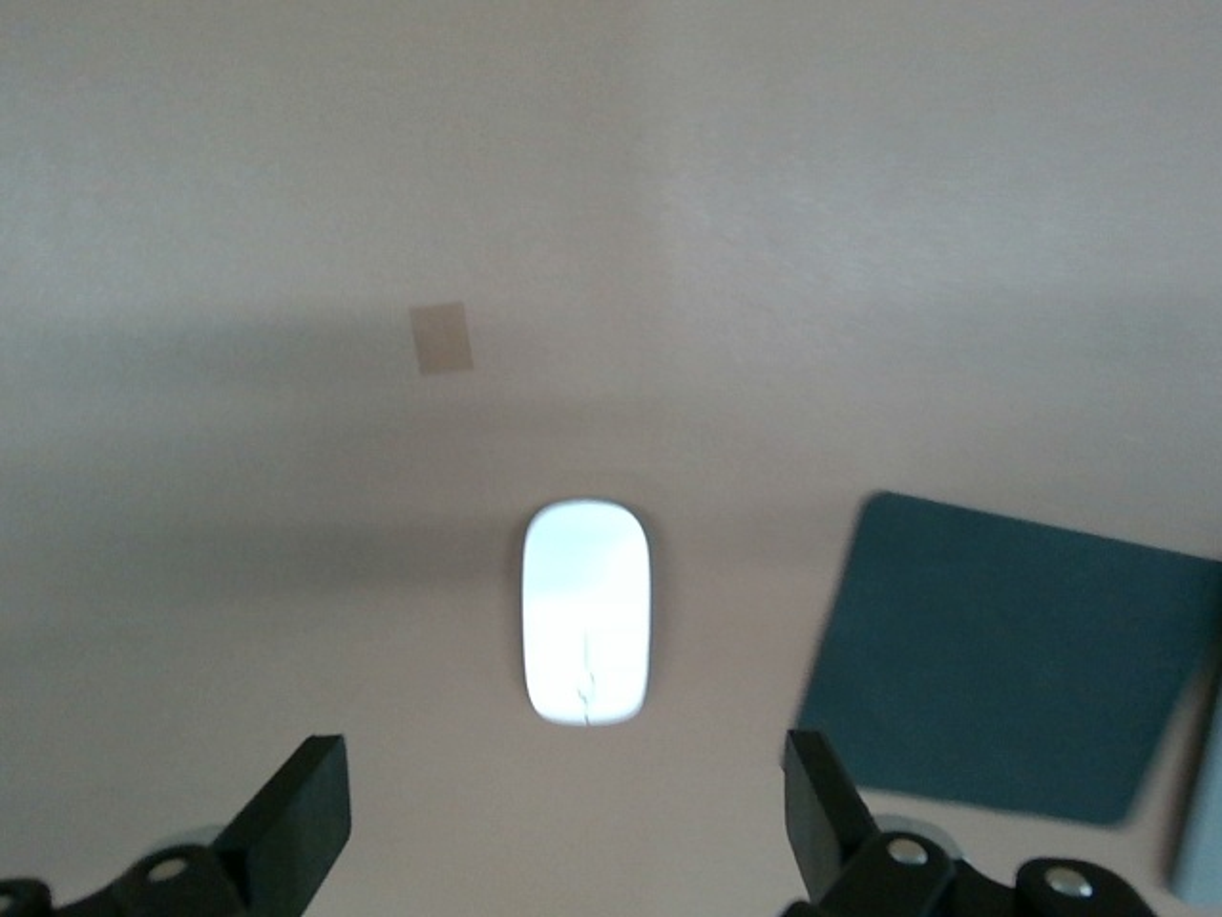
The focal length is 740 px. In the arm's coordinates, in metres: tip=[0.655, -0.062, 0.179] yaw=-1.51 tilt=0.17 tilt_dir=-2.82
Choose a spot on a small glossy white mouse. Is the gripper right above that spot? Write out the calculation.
Small glossy white mouse: pixel (587, 549)
Spot straight below the gripper: (575, 499)
Gap right in the picture ≈ 0.005 m
Gap up in the picture ≈ -0.022 m
Picture right, in the arm's axes = (cos(yaw), sin(yaw)) = (cos(-1.51), sin(-1.51)) = (0.061, -0.998)
Picture up, in the arm's axes = (-sin(yaw), cos(yaw)) = (0.998, 0.061)
Move = gap right × picture right + gap up × picture up = 0.005 × (0.061, -0.998) + (-0.022) × (0.998, 0.061) = (-0.022, -0.006) m
Target = tip + move = (0.655, -0.062) + (-0.022, -0.006) = (0.633, -0.068) m
Distance to move = √((-0.022)² + (-0.006)²) = 0.023 m
Lined up (within 0.02 m)? 0.023 ≥ 0.02, so no
